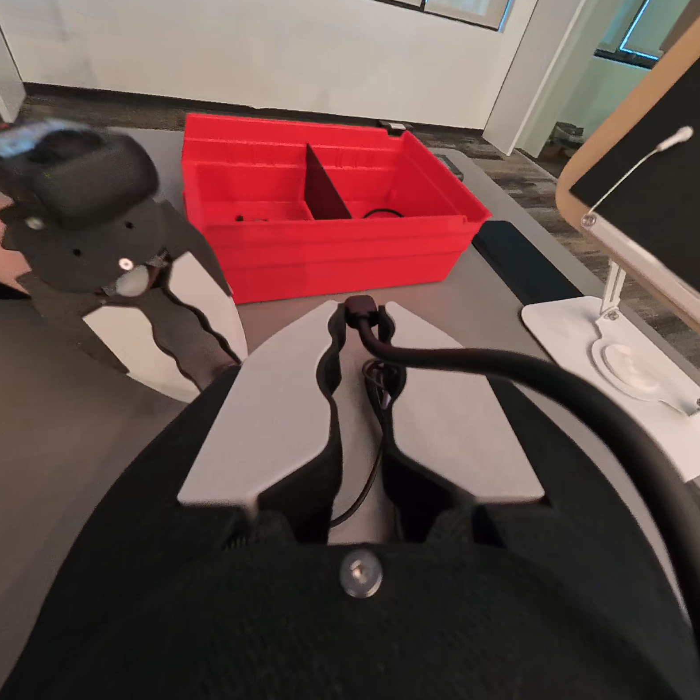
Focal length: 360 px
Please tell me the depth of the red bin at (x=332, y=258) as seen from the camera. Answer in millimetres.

342

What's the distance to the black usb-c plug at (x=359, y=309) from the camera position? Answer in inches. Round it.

5

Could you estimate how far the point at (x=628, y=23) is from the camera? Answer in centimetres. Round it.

284

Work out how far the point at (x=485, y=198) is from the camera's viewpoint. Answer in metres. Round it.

0.62

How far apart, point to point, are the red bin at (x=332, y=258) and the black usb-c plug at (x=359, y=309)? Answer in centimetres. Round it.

22

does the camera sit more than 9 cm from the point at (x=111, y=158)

Yep

